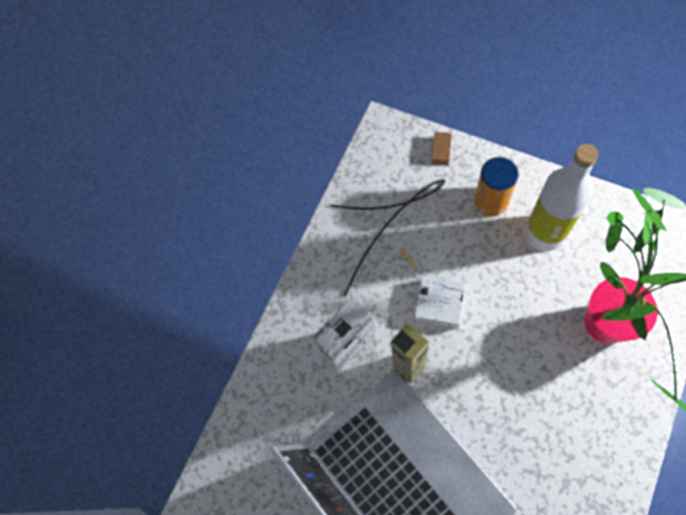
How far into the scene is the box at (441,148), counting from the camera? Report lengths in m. 1.26 m
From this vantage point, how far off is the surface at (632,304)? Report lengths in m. 0.90 m
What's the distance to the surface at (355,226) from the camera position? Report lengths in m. 1.25 m
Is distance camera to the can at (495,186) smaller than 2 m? yes
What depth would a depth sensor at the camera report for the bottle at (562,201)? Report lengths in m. 1.01 m
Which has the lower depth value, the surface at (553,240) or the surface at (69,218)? the surface at (553,240)
